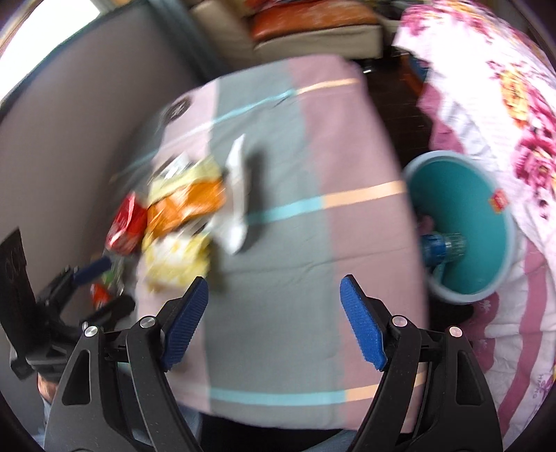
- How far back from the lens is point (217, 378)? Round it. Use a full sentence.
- The estimated depth of point (217, 378) from the camera is 20 centimetres.
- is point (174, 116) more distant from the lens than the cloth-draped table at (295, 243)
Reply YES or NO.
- YES
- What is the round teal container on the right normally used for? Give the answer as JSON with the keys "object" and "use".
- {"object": "round teal container", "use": "holding things"}
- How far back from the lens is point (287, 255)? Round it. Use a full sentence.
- The range from the camera to point (287, 255) is 22 centimetres.
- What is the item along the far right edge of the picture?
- Fabric with a floral pattern
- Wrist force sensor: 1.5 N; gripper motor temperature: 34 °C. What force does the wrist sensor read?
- 1.5 N
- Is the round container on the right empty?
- No, something is inside it.
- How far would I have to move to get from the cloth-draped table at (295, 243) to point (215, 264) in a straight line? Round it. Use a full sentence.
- distance from the cloth-draped table at (295, 243) to point (215, 264) is roughly 10 centimetres
